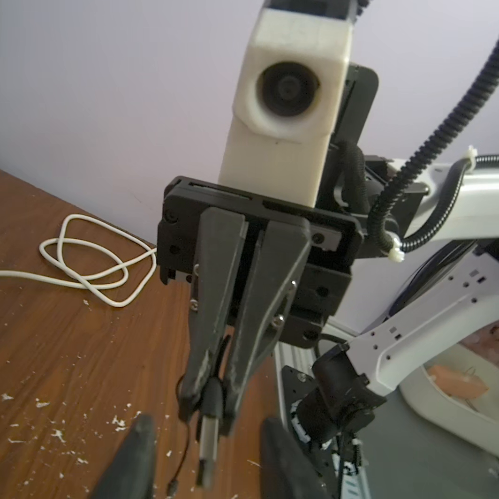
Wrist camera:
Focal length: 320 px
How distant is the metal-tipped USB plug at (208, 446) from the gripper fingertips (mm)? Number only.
7
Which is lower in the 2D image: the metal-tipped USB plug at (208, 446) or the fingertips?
the metal-tipped USB plug at (208, 446)
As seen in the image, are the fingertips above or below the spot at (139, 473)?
above
